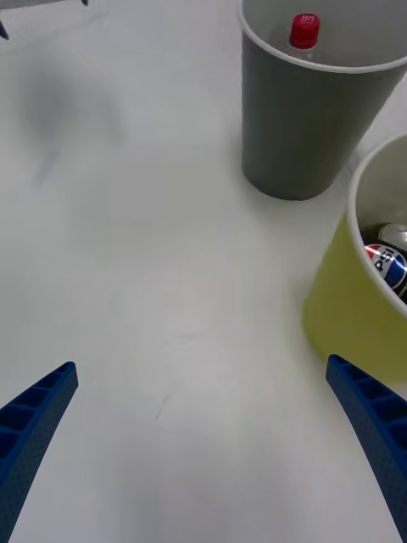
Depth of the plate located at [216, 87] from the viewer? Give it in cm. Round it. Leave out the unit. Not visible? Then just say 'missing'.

missing

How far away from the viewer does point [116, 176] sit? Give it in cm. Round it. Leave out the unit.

54

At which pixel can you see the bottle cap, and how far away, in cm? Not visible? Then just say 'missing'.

[305, 30], 37 cm

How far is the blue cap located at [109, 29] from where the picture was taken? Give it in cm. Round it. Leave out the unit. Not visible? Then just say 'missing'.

missing

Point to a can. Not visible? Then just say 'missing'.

[387, 264]

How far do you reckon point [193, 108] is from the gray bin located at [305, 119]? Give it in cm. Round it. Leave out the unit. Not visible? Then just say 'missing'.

31

